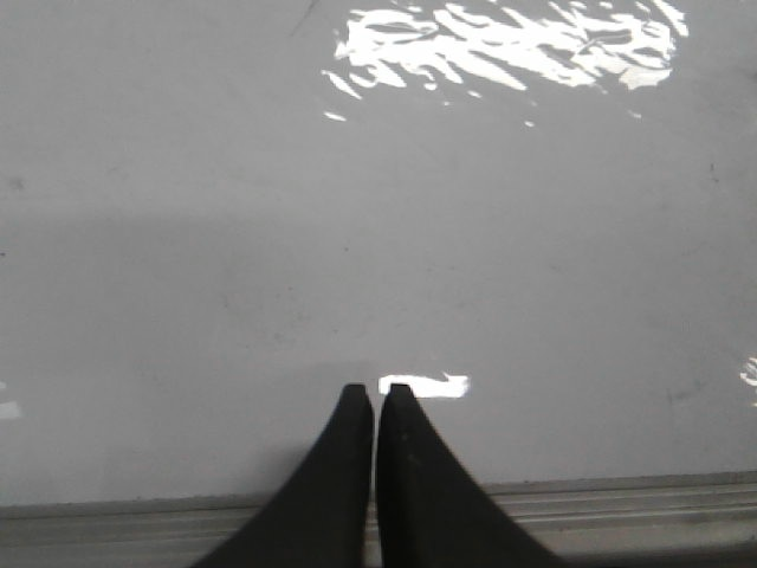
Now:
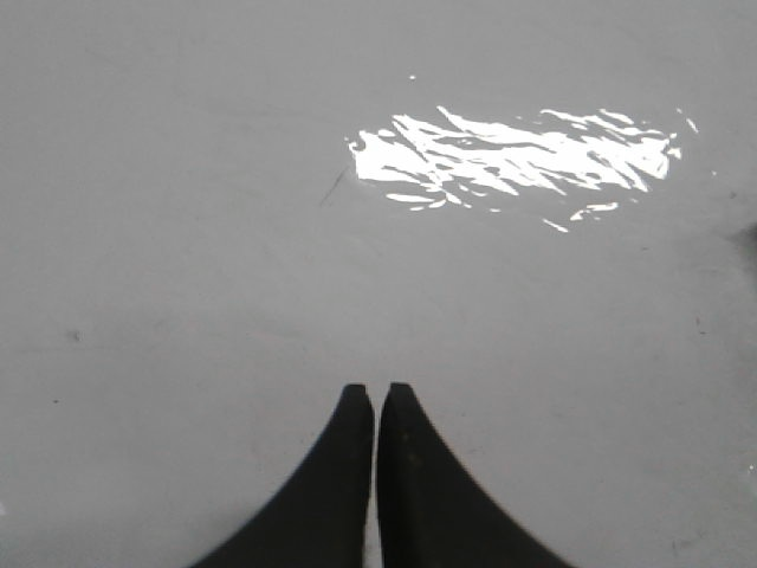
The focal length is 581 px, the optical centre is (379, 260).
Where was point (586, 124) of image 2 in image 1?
out of view
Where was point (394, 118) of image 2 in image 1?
out of view
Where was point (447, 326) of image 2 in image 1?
[438, 174]
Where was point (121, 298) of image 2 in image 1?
[68, 142]
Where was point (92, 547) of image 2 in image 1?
[58, 405]
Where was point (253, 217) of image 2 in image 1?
[215, 49]
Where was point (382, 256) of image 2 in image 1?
[365, 96]
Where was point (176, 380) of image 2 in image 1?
[138, 232]
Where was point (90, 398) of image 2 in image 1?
[43, 251]
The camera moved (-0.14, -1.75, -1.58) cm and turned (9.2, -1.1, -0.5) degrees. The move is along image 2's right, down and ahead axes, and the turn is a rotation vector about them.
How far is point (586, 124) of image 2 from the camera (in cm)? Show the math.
Match in image 1: out of view, so can't triangulate
Estimated depth ≈ 19.9 cm
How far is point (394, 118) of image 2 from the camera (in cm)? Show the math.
Match in image 1: out of view, so can't triangulate
Estimated depth ≈ 19.5 cm
